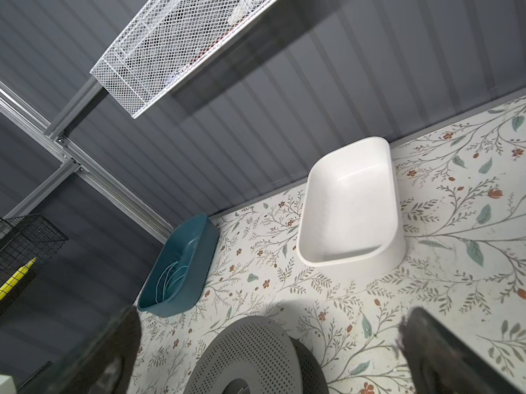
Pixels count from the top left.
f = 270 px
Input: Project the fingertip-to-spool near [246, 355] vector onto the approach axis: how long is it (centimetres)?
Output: 15.8 cm
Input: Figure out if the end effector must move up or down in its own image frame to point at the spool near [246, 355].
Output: down
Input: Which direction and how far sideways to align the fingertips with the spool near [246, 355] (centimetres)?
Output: left by 3.1 cm
